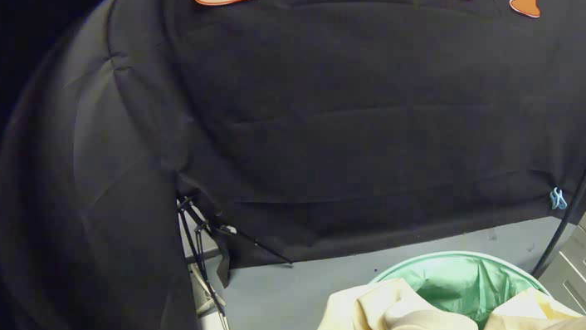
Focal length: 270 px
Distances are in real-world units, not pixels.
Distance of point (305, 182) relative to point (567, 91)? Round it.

97 centimetres

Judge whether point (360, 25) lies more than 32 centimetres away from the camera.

Yes

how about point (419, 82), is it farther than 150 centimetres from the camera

No

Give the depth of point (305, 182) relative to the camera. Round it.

85 centimetres

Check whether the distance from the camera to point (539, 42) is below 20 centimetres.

No

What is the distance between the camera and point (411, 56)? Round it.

60 centimetres

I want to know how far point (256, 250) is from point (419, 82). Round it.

85 centimetres

